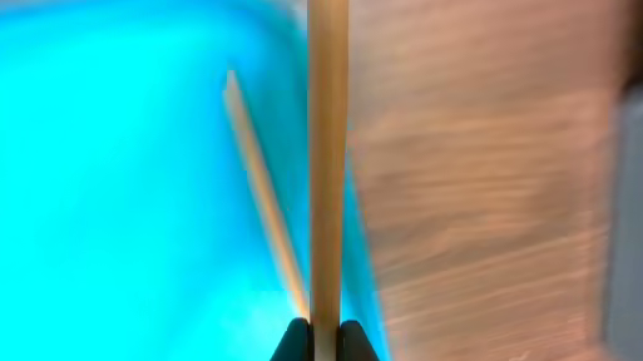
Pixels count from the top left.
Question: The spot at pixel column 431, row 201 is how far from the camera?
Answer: ~21.0 cm.

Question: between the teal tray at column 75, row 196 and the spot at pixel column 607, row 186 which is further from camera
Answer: The spot at pixel column 607, row 186.

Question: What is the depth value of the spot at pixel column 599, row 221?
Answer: ~22.5 cm.

